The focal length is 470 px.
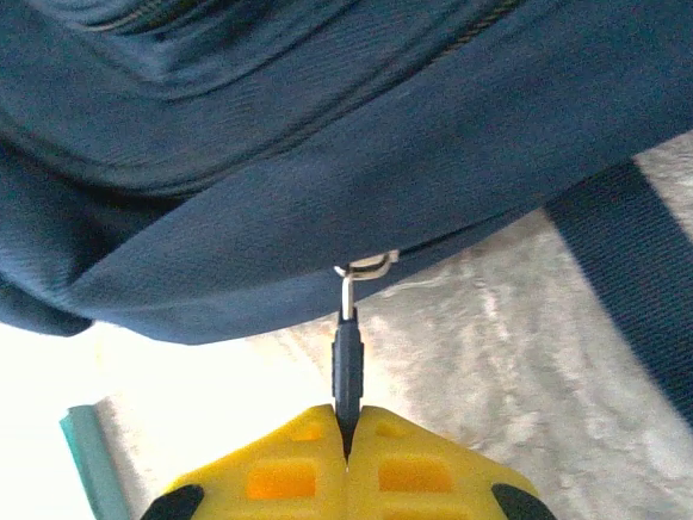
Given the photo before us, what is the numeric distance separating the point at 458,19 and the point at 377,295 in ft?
0.269

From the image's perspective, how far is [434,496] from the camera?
6.1 centimetres

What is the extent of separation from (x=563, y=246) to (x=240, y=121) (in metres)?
0.086

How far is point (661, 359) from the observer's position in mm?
107

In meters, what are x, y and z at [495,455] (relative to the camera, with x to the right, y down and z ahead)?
(0.038, 0.049, 0.118)

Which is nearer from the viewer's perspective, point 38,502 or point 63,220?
point 63,220

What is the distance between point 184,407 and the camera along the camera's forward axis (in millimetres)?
158

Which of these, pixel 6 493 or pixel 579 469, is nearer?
pixel 579 469

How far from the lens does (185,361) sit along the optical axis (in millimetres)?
161

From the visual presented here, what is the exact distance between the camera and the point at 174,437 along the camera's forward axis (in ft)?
0.516

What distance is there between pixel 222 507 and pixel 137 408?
4.85 inches

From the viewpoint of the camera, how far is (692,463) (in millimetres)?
102

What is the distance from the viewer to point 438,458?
0.071 m

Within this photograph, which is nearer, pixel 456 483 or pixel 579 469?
pixel 456 483

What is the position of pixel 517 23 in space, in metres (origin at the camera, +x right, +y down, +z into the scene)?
(0.025, -0.035, 0.068)

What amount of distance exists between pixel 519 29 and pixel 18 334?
0.222 m

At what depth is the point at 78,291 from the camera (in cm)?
7.8

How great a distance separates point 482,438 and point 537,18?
96mm

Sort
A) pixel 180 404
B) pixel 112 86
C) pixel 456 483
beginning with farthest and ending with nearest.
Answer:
1. pixel 180 404
2. pixel 112 86
3. pixel 456 483

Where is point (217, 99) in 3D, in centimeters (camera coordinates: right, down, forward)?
(-2.3, -2.8, 8.2)

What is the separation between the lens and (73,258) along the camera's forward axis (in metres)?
0.080

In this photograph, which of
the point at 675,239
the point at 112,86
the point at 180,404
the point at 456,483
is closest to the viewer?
the point at 456,483

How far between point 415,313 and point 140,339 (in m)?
0.104
